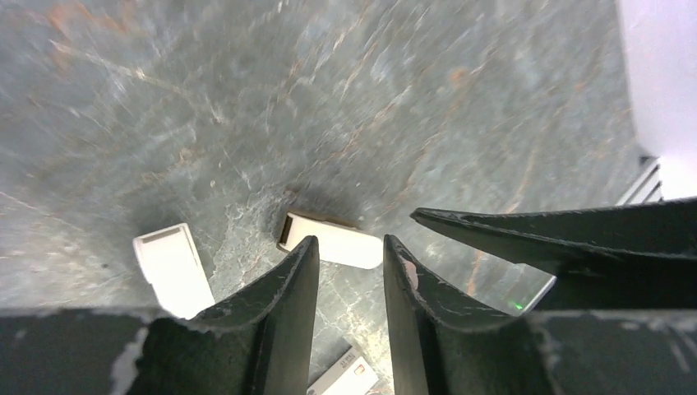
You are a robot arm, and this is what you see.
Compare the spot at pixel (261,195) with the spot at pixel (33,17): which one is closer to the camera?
the spot at pixel (33,17)
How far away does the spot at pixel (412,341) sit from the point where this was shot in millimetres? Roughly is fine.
75 mm
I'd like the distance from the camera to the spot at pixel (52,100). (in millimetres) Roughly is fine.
169 mm
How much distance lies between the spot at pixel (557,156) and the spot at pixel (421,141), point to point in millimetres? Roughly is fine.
192 mm
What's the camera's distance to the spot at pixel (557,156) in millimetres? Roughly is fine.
382 mm
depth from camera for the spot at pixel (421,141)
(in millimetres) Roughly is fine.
285 mm
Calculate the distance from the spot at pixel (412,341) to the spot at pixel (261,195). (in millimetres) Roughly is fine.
172 mm
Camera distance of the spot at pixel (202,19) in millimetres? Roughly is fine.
195 mm
